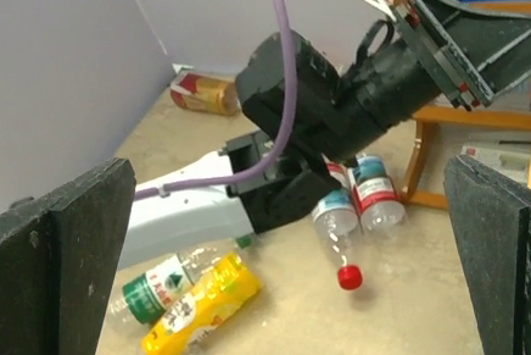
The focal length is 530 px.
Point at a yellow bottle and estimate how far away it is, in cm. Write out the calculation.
Pixel: (228, 284)
Endpoints: (170, 306), (200, 340)
Span in pixels = √((200 - 170)² + (340 - 306)²) = 45 px
True span ≈ 5.9 cm
Distance from the camera = focal length · true span / span in pixels = 530 · 5.9 / 45 = 69.5 cm
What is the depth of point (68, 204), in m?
0.11
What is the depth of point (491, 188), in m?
0.12
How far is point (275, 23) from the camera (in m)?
1.02
